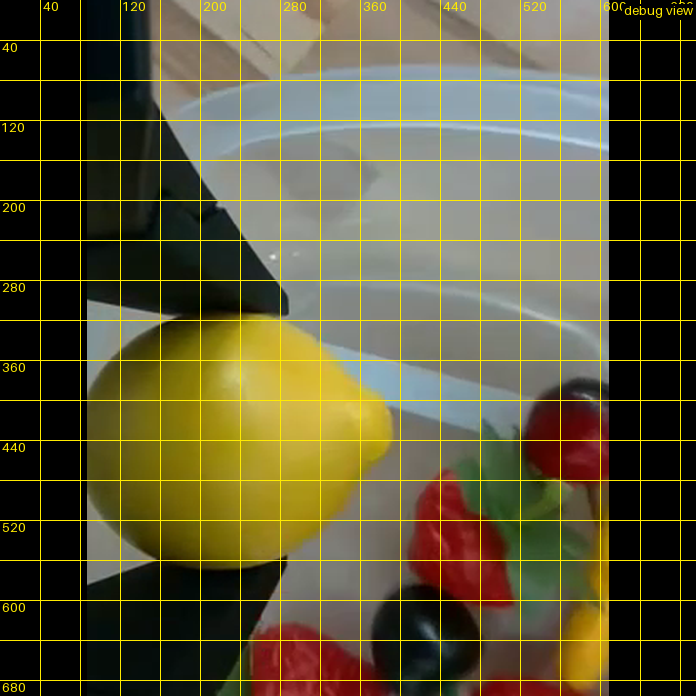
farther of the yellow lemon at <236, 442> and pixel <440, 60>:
pixel <440, 60>
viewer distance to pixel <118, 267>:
7.5 cm
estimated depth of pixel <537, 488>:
12.2 cm
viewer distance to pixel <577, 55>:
18.3 cm
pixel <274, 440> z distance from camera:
7.8 cm
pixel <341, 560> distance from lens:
14.3 cm
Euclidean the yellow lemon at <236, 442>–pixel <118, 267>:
2.8 cm
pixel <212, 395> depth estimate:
7.8 cm
